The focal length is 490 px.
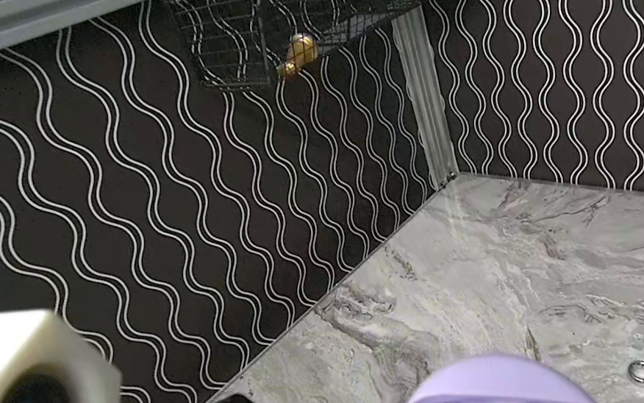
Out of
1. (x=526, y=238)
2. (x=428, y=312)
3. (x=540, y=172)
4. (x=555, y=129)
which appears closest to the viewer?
(x=428, y=312)

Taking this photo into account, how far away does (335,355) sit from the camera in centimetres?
56.4

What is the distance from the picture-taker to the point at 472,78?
776 millimetres

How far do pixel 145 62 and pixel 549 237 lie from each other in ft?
1.639

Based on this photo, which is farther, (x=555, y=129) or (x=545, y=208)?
(x=555, y=129)

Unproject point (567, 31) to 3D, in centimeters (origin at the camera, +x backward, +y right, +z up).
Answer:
(-62.6, 33.0, 21.3)

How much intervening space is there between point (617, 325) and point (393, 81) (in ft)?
1.655

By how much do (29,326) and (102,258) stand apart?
485 mm

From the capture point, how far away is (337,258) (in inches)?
30.29

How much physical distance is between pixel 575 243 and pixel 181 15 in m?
0.512

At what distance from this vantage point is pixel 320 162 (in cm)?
72.8

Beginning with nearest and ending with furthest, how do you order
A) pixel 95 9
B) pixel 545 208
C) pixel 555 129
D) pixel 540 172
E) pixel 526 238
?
pixel 95 9, pixel 526 238, pixel 545 208, pixel 555 129, pixel 540 172

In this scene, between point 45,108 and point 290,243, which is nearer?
point 45,108

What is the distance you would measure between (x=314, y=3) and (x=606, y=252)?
19.04 inches

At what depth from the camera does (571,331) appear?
0.455 m

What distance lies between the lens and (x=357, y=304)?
63.1cm

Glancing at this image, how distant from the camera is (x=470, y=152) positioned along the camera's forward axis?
0.843 m

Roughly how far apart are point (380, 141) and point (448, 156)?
15.0 centimetres

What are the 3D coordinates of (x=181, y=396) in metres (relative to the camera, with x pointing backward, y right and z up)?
(-0.631, -0.164, -0.225)

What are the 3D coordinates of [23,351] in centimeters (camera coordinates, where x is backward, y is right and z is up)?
(-10.2, -5.4, -2.7)

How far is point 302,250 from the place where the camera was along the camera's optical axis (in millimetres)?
724

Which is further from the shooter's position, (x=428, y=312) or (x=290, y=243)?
(x=290, y=243)

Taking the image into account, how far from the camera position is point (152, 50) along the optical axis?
0.573m
